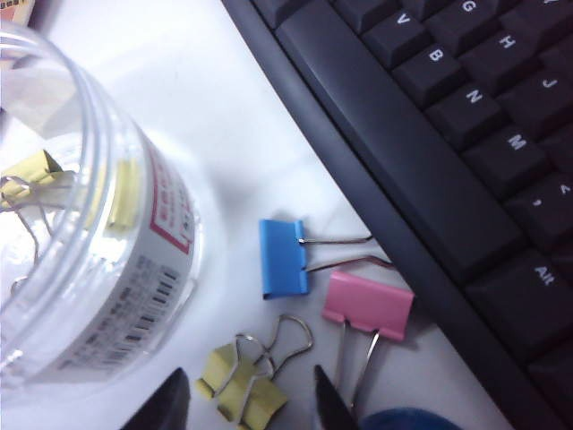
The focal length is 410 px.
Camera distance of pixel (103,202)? 3.5 in
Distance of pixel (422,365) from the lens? 4.9 in
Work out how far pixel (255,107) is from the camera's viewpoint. 6.6 in
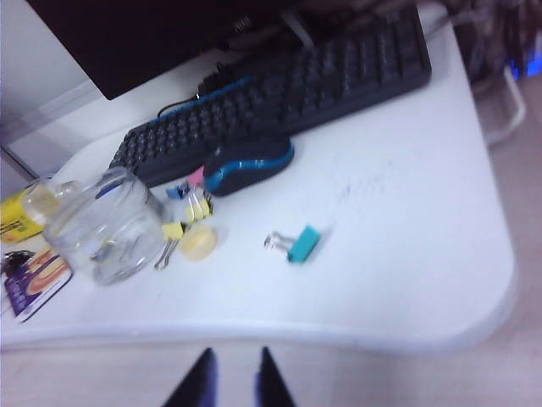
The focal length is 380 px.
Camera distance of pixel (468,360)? 9.0 in
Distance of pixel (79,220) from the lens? 13.7 in
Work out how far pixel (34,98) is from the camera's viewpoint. 31.6 in
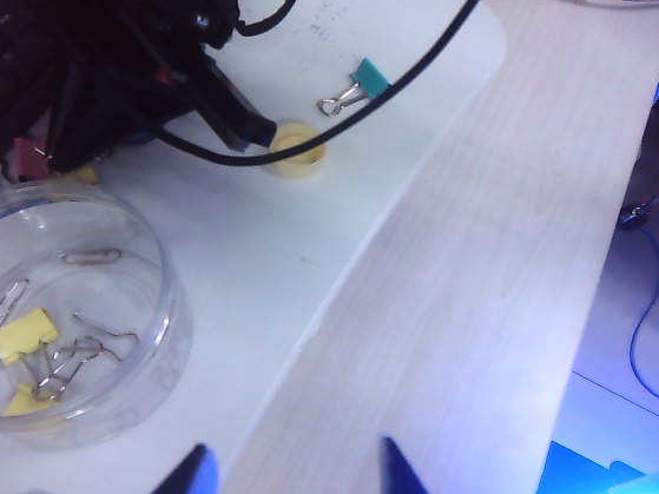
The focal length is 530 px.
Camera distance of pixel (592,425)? 46.6 in
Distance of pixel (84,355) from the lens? 10.3 in
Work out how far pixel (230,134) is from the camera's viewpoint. 8.0 in
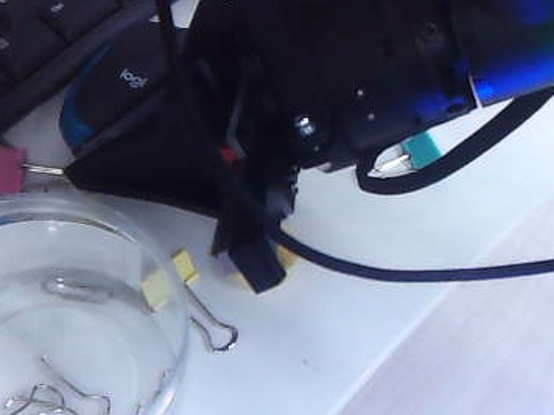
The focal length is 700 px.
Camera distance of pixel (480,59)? 8.5 in
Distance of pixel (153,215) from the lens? 13.0 in
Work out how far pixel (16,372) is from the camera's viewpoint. 11.0 in
